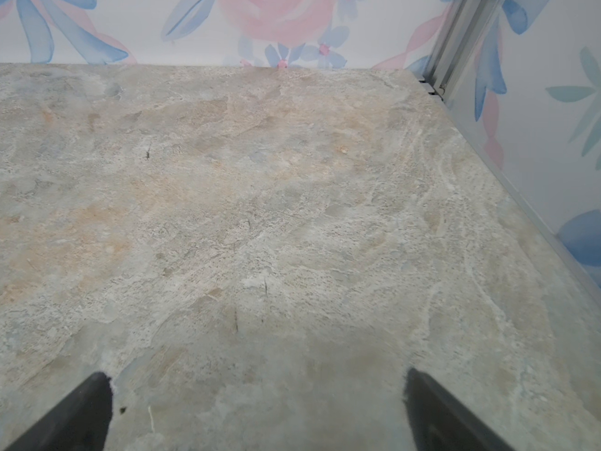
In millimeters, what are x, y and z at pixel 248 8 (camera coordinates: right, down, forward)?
(-63, -244, 356)

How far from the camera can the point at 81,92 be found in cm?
29.4

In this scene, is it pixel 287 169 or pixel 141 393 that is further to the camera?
pixel 287 169

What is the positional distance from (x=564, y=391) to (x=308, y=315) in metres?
0.14

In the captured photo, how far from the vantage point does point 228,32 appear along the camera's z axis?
0.37 meters

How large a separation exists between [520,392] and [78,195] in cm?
30.6

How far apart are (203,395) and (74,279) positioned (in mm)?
107

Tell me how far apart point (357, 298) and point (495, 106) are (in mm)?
320

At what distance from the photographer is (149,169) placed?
243mm

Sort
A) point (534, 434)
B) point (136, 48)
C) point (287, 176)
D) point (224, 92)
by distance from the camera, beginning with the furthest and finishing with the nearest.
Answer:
point (136, 48) > point (224, 92) > point (287, 176) > point (534, 434)

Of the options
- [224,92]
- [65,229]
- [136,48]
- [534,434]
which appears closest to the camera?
[534,434]

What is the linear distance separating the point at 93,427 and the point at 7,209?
21.0cm

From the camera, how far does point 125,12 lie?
0.33 meters

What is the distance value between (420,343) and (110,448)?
0.554ft

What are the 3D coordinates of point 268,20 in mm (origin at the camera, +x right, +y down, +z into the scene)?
(-41, -237, 370)

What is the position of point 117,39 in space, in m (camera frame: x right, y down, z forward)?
(-0.226, -0.215, 0.347)

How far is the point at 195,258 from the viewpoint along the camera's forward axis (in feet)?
0.66

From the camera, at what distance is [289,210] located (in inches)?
9.48

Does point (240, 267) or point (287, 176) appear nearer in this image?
point (240, 267)

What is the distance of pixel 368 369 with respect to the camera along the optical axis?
7.08 inches

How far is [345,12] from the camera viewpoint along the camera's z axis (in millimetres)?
383

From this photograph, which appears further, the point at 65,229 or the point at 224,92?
the point at 224,92

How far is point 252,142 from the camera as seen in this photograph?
28.3cm
